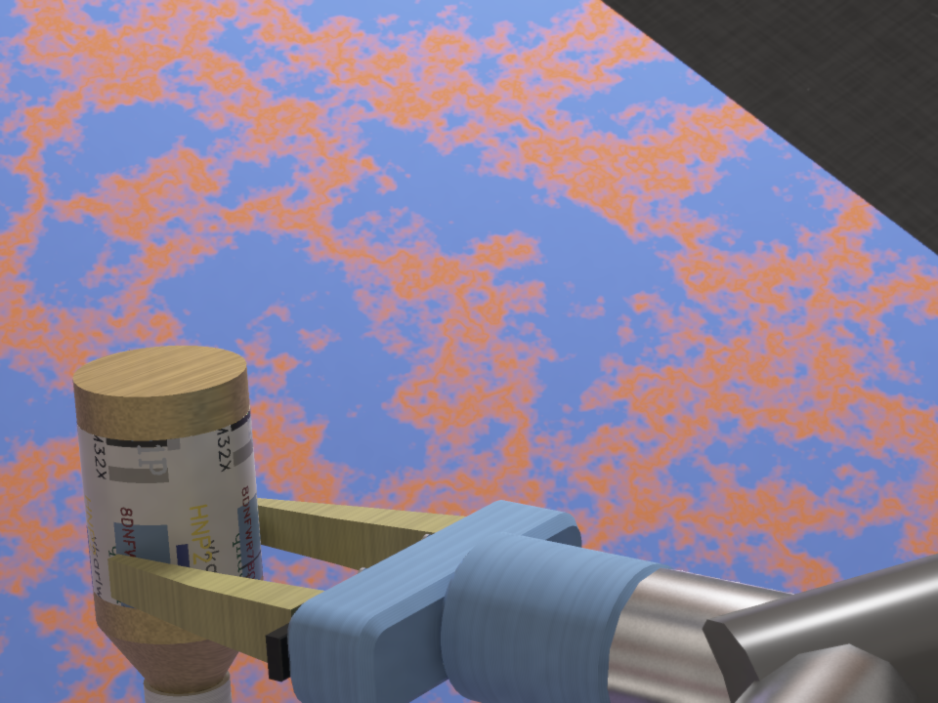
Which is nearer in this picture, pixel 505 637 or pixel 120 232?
pixel 505 637

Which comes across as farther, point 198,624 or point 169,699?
point 169,699

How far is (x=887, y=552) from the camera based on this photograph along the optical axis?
1.154 m

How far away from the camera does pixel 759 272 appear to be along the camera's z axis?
4.098 feet

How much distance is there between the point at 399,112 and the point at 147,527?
0.443 meters

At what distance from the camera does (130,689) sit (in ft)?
3.618

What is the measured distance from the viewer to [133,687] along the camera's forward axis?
1103 mm

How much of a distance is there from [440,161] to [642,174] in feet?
0.312

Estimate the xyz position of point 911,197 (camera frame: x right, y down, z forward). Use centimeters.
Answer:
(35.9, -12.5, 222.6)

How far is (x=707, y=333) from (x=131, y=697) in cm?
31.0

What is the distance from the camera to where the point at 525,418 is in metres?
1.194

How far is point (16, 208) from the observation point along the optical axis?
1.261m

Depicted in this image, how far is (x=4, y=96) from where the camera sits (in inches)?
51.40

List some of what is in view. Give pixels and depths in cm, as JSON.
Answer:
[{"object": "bottle", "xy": [168, 497], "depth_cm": 90.1}]

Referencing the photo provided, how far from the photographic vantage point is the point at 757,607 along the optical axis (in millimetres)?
782

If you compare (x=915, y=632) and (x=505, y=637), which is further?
(x=505, y=637)

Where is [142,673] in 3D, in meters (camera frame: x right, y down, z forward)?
(-0.112, 0.110, 0.938)

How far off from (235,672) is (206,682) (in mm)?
172
